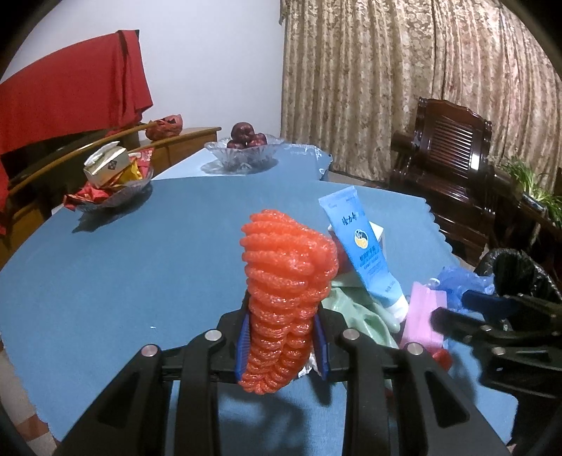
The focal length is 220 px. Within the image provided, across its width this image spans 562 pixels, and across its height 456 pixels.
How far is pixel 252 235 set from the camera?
9.3cm

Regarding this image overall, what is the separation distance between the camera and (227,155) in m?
0.613

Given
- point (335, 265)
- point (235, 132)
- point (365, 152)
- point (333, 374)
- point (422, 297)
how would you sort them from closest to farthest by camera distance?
point (333, 374) < point (335, 265) < point (422, 297) < point (235, 132) < point (365, 152)

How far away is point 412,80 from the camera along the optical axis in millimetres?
1246

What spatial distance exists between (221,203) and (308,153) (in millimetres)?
560

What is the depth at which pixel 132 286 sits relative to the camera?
25.8cm

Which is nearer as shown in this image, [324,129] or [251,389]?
[251,389]

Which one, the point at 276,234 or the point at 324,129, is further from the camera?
the point at 324,129

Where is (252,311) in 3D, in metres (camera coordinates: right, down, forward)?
(-0.012, 0.032, 0.089)

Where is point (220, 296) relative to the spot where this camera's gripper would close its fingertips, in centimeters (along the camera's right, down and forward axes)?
(-7.6, 3.8, 12.4)

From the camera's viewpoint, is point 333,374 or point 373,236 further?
point 373,236

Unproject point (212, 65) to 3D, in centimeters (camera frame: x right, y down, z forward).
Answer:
(-59.5, -151.6, 135.3)

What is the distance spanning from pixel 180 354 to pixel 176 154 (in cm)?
138.1

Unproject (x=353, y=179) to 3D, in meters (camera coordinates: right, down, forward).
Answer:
(0.749, -0.613, 2.068)

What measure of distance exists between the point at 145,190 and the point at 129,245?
0.941ft

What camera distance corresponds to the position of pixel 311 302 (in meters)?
0.089

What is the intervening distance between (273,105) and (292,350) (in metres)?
2.596

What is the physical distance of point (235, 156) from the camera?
60.6 centimetres

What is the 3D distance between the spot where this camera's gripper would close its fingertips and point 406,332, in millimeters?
116

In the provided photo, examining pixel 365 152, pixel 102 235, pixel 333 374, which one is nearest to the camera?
pixel 333 374

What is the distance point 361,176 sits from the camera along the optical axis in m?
2.106

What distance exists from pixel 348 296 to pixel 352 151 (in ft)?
7.217

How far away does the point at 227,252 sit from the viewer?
327 mm

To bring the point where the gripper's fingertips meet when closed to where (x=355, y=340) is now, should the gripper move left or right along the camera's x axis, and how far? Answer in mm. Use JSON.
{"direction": "right", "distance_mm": 29}

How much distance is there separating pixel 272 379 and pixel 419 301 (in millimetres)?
156

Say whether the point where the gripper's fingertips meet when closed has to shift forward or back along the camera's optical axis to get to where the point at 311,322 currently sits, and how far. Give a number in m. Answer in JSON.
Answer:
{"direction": "back", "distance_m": 0.038}

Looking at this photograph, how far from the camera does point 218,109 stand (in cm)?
164.6
